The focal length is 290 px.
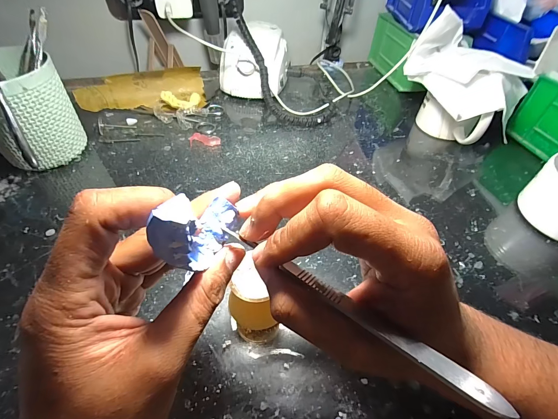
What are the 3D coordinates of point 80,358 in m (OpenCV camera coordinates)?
(-0.076, 0.058, 0.113)

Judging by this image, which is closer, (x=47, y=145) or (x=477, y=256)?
(x=477, y=256)

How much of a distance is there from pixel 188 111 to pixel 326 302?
15.41 inches

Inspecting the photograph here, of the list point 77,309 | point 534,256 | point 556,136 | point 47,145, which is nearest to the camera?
point 77,309

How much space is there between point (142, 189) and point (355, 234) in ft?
0.293

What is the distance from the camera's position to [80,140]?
0.373m

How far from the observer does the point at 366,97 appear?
0.505 m

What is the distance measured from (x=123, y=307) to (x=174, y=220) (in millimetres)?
81

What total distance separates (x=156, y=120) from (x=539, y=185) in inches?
19.37

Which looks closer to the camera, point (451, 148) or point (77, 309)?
point (77, 309)

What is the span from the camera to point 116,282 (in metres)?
0.137

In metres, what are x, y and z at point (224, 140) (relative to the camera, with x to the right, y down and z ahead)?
(-0.077, -0.097, 0.411)

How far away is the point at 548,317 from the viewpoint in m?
0.261

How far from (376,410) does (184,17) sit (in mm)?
545

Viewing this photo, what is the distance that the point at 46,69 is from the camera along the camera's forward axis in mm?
308

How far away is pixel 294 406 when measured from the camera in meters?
0.211

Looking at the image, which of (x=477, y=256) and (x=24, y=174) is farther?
(x=24, y=174)

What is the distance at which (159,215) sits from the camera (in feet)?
0.366

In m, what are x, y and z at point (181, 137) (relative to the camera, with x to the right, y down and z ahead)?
(-0.137, -0.101, 0.413)

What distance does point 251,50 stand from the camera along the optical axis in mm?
442

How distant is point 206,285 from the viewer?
0.143m

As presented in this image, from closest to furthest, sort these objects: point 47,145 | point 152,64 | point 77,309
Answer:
point 77,309 → point 47,145 → point 152,64

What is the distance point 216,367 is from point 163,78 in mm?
415
